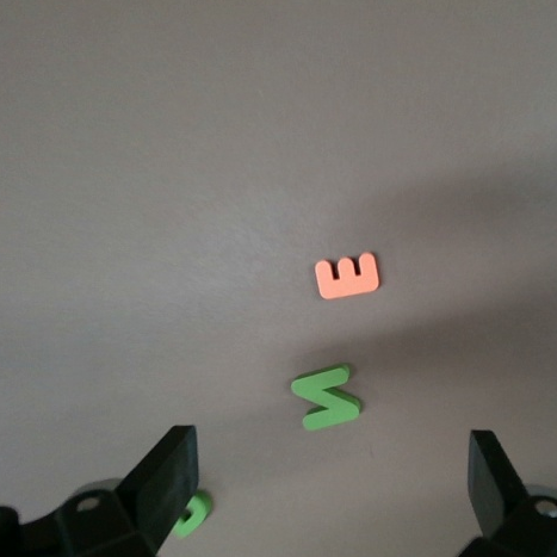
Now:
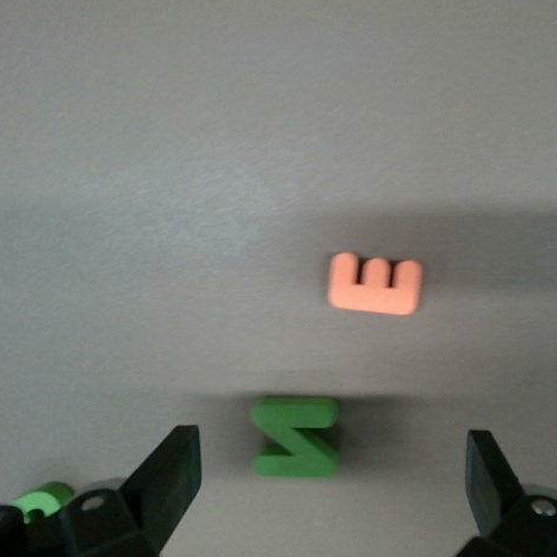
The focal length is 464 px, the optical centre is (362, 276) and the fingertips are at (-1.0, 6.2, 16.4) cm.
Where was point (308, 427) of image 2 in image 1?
[333, 386]
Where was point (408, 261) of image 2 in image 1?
[365, 254]
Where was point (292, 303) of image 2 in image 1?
[297, 306]
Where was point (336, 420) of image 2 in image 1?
[352, 375]
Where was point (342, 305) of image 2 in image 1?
[330, 297]
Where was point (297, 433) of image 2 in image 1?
[326, 392]
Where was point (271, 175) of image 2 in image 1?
[258, 224]
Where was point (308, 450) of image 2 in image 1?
[337, 402]
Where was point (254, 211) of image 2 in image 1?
[254, 252]
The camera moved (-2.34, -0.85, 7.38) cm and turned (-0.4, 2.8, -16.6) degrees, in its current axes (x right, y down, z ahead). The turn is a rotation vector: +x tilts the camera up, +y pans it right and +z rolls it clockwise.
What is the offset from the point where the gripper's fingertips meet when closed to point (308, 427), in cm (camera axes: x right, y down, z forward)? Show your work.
Match in image 1: (333, 386)
Lens distortion: small
Without the rotation = (333, 386) rotated by (0.4, -2.8, 16.6) degrees = (281, 367)
Parallax in y = 367 - 427 = -60 px
Pixels from centre = 367 - 276 = 91 px
Depth = (focal length * move down - pixels from centre * move ahead) / parallax = (464 * (-0.85) - 91 * 7.38) / (-60) = (-394.4 - 671.58) / (-60) = -1065.98 / (-60) = 17.8 cm
Right of the camera = (x - centre x) * depth / focal length = (308 - 362) * 17.8 / 464 = -2.1 cm
Down from the camera = (y - centre y) * depth / focal length = (427 - 276) * 17.8 / 464 = 5.8 cm
Offset = (right, down, depth) - fingertips = (-2.1, 5.8, 17.8) - (-1.0, 6.2, 16.4) = (-1.1, -0.4, 1.4) cm
Between the fingers? maybe
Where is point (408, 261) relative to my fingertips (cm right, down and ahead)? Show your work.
Match in image 1: (365, 254)
Lens distortion: small
Without the rotation = (365, 254) rotated by (0.4, -2.8, 16.6) degrees = (349, 249)
Parallax in x = 349 - 408 = -59 px
Pixels from centre = 349 - 362 = -13 px
Depth = (focal length * move right - pixels from centre * move ahead) / parallax = (464 * (-2.34) - (-13) * 7.38) / (-59) = (-1085.76 - (-95.94)) / (-59) = -989.82 / (-59) = 16.8 cm
Right of the camera = (x - centre x) * depth / focal length = (408 - 362) * 16.8 / 464 = 1.7 cm
Down from the camera = (y - centre y) * depth / focal length = (261 - 276) * 16.8 / 464 = -0.5 cm
Offset = (right, down, depth) - fingertips = (1.7, -0.5, 16.8) - (-1.0, 6.2, 16.4) = (2.7, -6.7, 0.4) cm
Between the fingers? no
